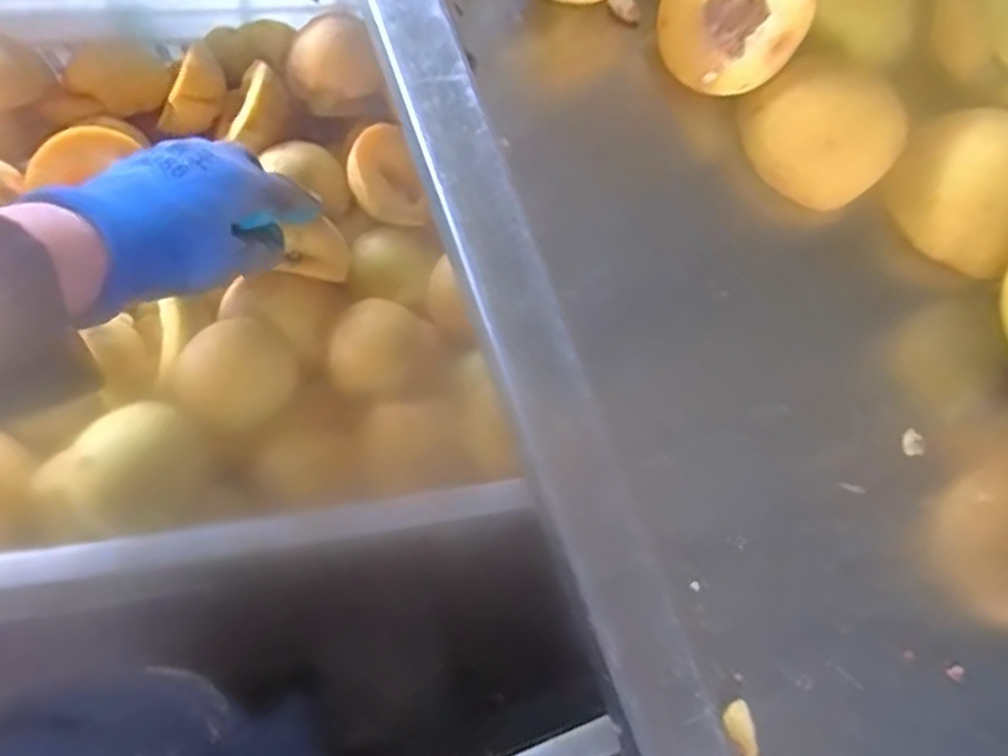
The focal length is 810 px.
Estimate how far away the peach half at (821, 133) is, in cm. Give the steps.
Edges: (759, 176), (887, 82)
True span ≈ 6.5 cm
Span in pixels = √((887 - 759)² + (176 - 82)²) = 159 px
Depth = focal length × true span / span in pixels = 810 × 6.5 / 159 = 33.1 cm
